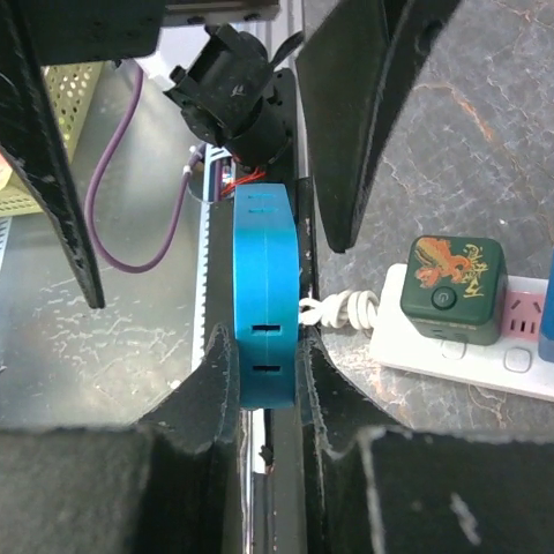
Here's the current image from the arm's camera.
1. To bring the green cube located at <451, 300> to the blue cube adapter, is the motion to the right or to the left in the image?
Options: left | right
left
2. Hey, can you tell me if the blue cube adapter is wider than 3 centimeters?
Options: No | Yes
No
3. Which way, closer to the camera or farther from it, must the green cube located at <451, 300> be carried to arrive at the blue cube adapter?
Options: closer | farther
closer
